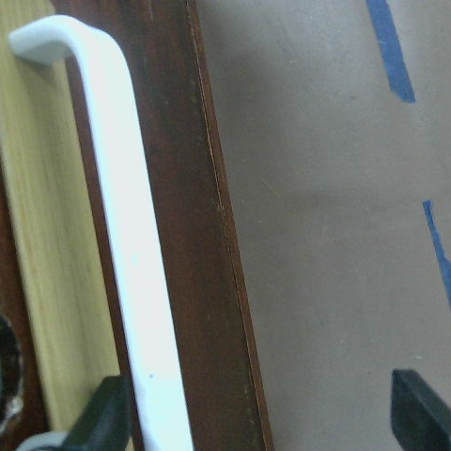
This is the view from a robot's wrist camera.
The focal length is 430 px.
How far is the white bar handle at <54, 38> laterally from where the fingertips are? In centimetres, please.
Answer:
Just about 5.8 cm left.
